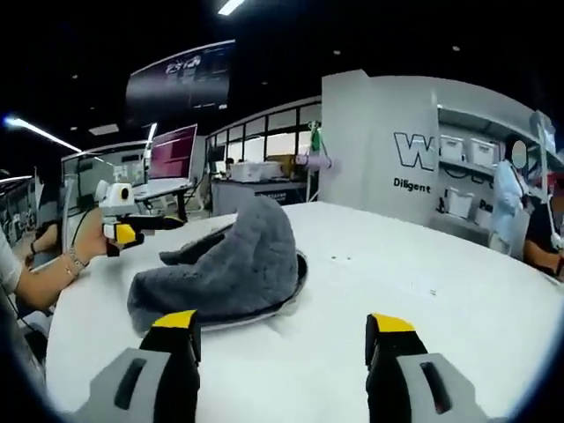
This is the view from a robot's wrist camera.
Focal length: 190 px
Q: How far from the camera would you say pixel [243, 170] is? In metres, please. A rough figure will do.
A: 2.18 m
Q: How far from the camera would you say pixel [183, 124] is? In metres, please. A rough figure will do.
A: 0.63 m
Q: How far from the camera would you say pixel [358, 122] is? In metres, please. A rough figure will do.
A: 2.18 m
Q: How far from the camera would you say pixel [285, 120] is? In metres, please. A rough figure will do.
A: 3.73 m
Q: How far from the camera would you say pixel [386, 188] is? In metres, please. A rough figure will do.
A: 2.23 m
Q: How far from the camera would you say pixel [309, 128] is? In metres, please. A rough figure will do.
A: 3.32 m
